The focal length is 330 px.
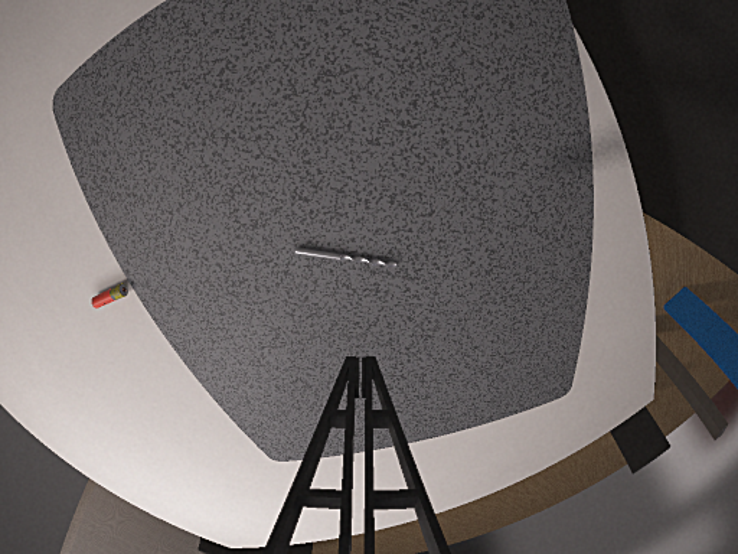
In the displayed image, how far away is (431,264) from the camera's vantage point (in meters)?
0.209

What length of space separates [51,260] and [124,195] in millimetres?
125

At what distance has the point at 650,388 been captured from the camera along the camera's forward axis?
0.321 metres

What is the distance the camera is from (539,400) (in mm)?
294

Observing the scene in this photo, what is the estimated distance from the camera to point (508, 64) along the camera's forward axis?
146mm

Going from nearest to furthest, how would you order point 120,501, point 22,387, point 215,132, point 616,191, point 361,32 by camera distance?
point 361,32 < point 215,132 < point 616,191 < point 22,387 < point 120,501

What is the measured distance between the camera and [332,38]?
0.457 ft

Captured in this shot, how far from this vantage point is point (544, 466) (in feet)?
1.281

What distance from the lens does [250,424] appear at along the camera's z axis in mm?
293

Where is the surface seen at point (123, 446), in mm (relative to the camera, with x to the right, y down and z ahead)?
(-364, 251, 341)

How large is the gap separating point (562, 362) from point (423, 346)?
14.9 cm

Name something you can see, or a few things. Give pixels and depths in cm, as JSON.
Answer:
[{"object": "battery", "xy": [110, 296], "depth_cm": 20.1}]

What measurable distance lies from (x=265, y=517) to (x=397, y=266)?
532 mm

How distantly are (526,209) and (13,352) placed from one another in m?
0.624

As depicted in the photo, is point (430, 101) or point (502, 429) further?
point (502, 429)

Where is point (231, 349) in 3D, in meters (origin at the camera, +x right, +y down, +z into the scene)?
(-0.110, 0.058, 0.241)

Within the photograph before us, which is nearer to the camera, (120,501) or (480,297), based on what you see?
(480,297)

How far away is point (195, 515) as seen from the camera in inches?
18.87
